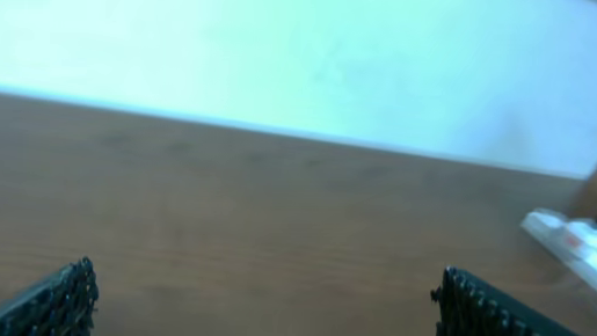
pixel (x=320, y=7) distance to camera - 577 mm
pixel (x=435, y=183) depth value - 713 mm
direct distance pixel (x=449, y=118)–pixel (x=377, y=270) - 450 mm
